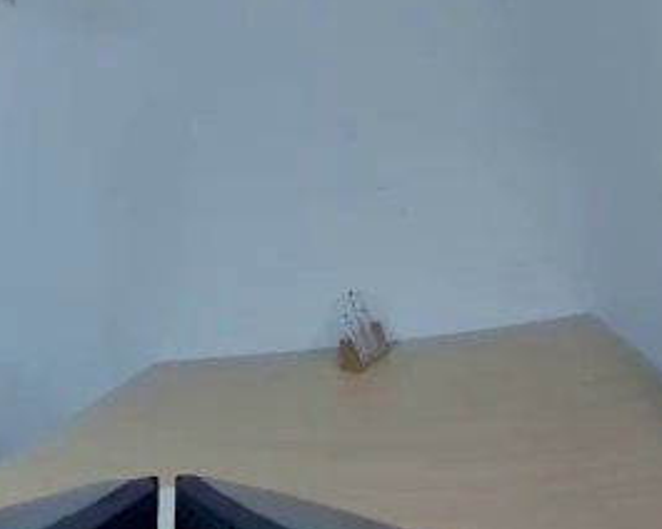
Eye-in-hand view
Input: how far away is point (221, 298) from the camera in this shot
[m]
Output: 0.861 m
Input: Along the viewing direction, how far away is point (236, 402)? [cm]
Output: 62.8 cm
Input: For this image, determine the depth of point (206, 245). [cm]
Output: 84.5 cm
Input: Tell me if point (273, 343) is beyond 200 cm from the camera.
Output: no
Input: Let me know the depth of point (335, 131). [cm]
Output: 76.0 cm
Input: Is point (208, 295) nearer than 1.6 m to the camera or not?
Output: yes
